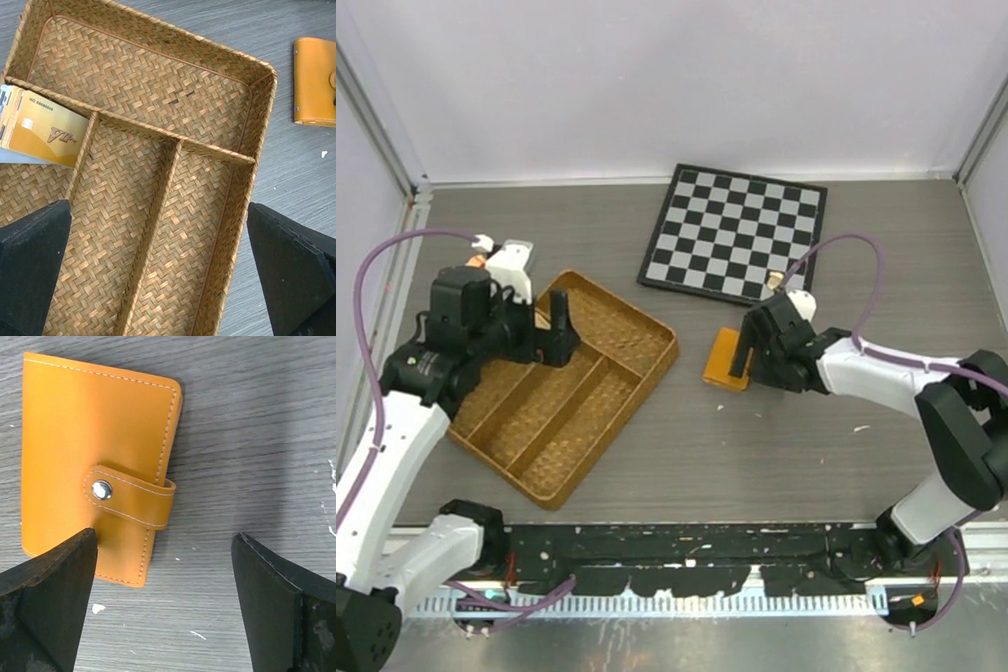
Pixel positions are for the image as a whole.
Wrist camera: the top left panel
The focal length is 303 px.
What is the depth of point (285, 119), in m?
0.38
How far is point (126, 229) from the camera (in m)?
0.33
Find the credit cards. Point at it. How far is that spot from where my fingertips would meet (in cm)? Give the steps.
Where the fingertips would meet: at (156, 206), depth ≈ 14.9 cm
Credit cards: at (33, 126), depth ≈ 27.2 cm
Ahead = object depth − fingertip depth = 27.2 − 14.9 = 12.3 cm
Right of the fingertips ≈ -11.3 cm
Down from the fingertips ≈ -5.7 cm
Total distance = √(ahead² + right² + down²) = √(12.3² + (-11.3)² + (-5.7)²) = 17.6 cm
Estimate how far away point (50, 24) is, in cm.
32.6
